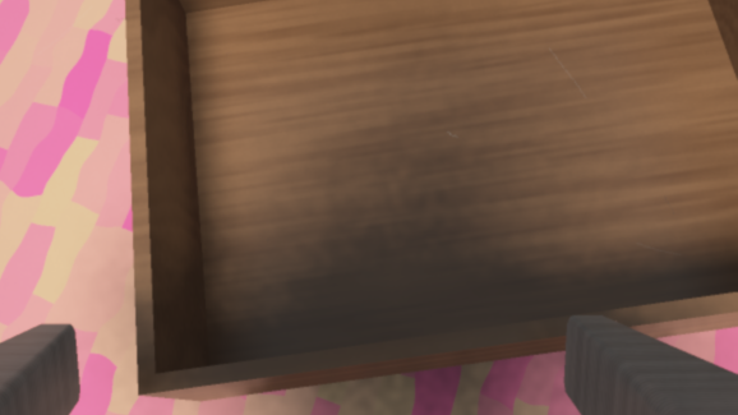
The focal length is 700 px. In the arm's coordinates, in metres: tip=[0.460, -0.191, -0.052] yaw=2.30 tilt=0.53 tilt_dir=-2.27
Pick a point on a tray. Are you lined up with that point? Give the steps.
Tray: at (427, 119)
Where the gripper would land: (329, 363)
Error right in the image ≈ 0.025 m
Error up in the image ≈ 0.069 m
Image right, in the arm's axes = (cos(yaw), sin(yaw)) = (cos(2.30), sin(2.30)) = (-0.666, 0.746)
Image up, in the arm's axes = (-sin(yaw), cos(yaw)) = (-0.746, -0.666)
Move = error right × image right + error up × image up = 0.025 × (-0.666, 0.746) + 0.069 × (-0.746, -0.666) = (-0.068, -0.027) m
New position = tip + move = (0.460, -0.191) + (-0.068, -0.027) = (0.392, -0.218) m
Distance to move = √((-0.068)² + (-0.027)²) = 0.073 m
Lined up (within 0.02 m)? 0.073 ≥ 0.02, so no
